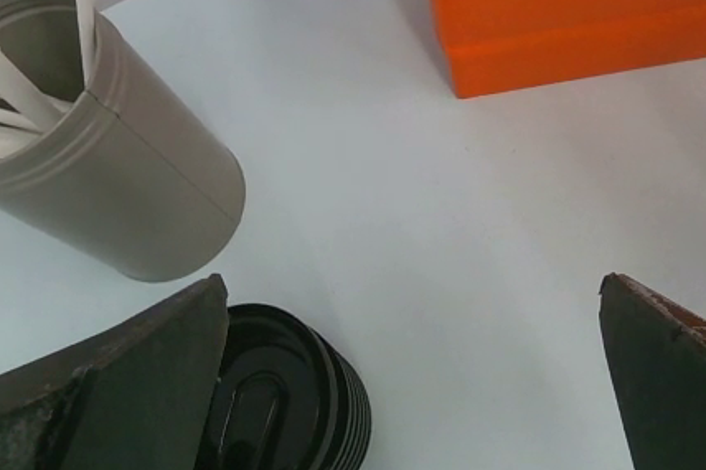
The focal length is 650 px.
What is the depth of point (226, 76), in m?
0.45
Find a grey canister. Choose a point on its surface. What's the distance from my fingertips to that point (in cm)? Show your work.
Where the fingertips would meet: at (410, 294), depth ≈ 14.9 cm
Grey canister: at (127, 180), depth ≈ 31.0 cm
Forward = object depth − fingertip depth = 31.0 − 14.9 = 16.1 cm
Right of the fingertips ≈ -13.8 cm
Down from the fingertips ≈ -3.6 cm
Straight-line distance = √(forward² + right² + down²) = √(16.1² + (-13.8)² + (-3.6)²) = 21.5 cm
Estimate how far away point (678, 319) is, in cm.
11.4
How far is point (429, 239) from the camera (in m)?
0.38
